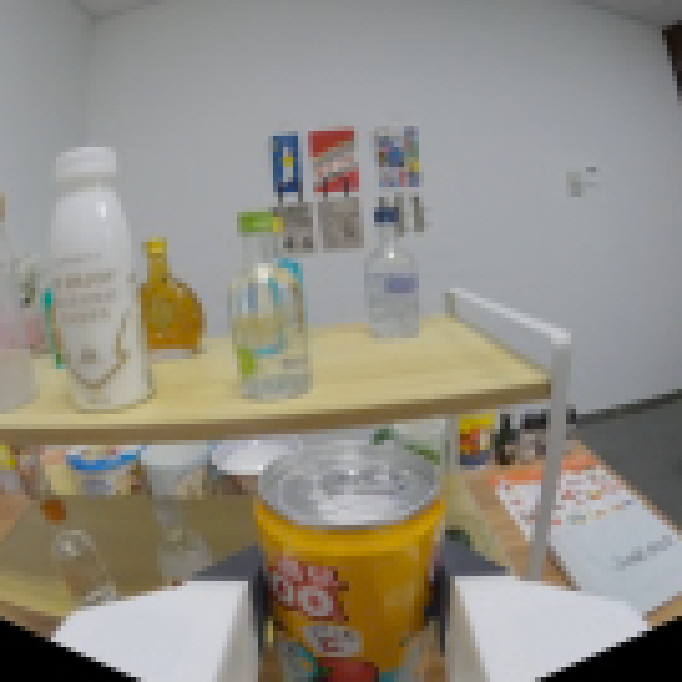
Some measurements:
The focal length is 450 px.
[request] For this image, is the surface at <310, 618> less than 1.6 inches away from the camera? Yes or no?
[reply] no
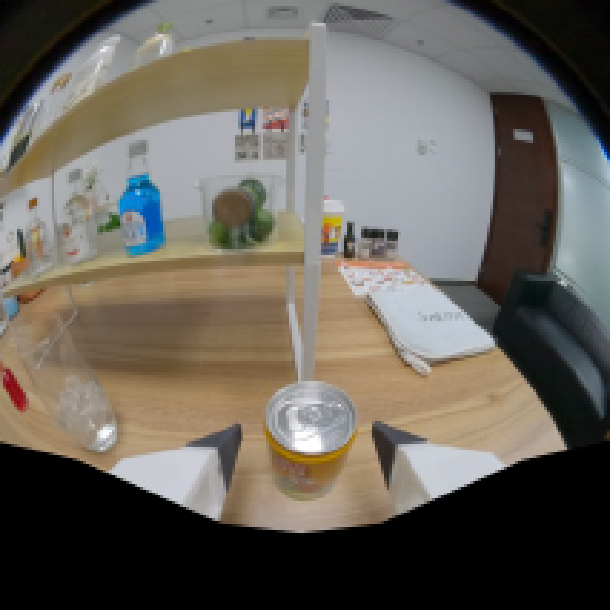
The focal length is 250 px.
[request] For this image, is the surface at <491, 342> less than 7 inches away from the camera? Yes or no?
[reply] no
